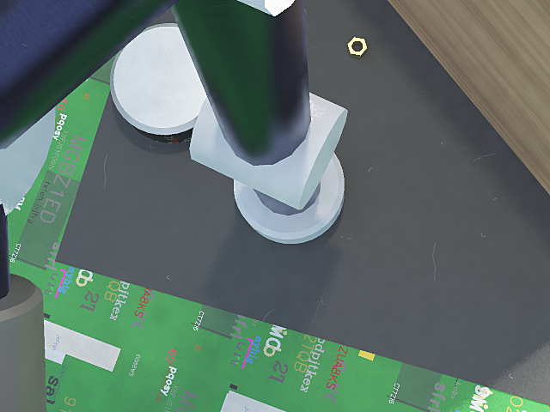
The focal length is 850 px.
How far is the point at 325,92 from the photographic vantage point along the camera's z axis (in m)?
0.644

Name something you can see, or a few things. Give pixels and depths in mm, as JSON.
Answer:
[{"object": "nut", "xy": [359, 42], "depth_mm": 643}, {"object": "can", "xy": [157, 85], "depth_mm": 619}]

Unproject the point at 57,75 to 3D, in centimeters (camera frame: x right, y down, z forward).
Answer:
(-6.9, -4.1, 26.9)

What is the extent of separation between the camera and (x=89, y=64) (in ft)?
0.879

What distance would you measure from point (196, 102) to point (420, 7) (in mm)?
172

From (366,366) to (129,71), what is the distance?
0.899 ft

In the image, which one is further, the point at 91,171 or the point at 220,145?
the point at 91,171

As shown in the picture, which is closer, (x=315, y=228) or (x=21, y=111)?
(x=21, y=111)

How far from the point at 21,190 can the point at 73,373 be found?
0.307m

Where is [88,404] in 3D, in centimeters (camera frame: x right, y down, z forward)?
(-13.6, 14.5, 62.2)

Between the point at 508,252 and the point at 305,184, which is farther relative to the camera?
the point at 508,252

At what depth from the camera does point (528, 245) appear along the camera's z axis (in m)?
0.612

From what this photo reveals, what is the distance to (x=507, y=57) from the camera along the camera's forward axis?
1.690 ft

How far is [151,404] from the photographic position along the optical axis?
618 millimetres

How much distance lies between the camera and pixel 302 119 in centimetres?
39.6

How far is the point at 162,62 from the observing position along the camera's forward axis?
24.47 inches

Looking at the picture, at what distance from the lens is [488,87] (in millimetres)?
581

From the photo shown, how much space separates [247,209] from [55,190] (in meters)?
0.158
